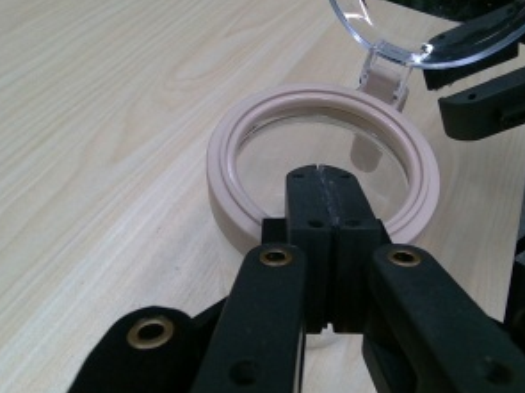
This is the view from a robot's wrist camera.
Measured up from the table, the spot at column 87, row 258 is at 0 centimeters.
